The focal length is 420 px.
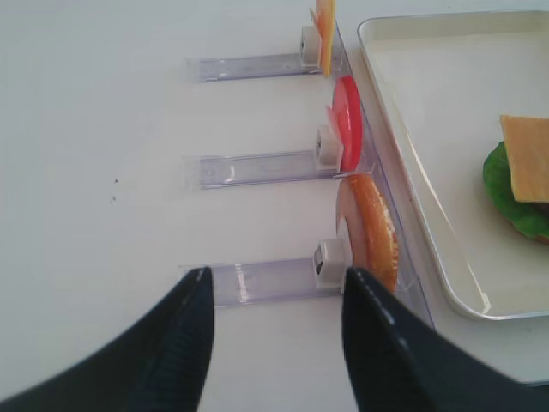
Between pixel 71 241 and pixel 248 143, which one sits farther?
pixel 248 143

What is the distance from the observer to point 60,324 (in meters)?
0.314

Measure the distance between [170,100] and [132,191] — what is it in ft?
0.397

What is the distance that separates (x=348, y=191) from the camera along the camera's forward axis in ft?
0.923

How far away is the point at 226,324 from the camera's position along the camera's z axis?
0.313m

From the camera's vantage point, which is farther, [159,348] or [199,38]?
[199,38]

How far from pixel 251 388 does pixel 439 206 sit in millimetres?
217

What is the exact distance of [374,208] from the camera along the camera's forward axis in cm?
25.4

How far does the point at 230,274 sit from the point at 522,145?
258 mm

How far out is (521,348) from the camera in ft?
0.990

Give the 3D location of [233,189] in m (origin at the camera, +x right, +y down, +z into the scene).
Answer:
(-0.038, 0.001, 0.385)

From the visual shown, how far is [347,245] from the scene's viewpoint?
287mm

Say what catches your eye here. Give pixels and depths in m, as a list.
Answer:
- tomato slice [346, 132]: 0.346 m
- tray [446, 275]: 0.315 m
- desk [95, 130]: 0.430 m

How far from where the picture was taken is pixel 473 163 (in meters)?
0.398

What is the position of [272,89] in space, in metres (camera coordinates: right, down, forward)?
(-0.003, -0.108, 0.463)

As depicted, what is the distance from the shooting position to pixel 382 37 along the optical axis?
0.513m

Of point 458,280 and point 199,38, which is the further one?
point 199,38

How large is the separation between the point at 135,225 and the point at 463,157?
12.16 inches
